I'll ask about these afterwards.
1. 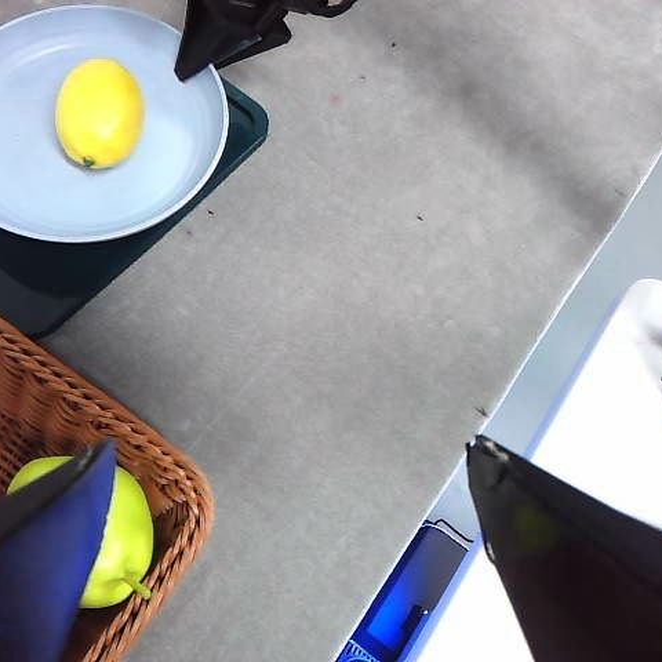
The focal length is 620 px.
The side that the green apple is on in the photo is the left.
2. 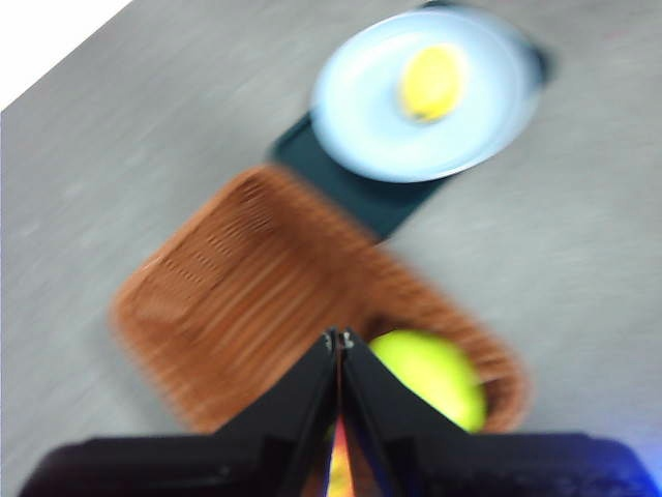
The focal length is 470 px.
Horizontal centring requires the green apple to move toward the left.
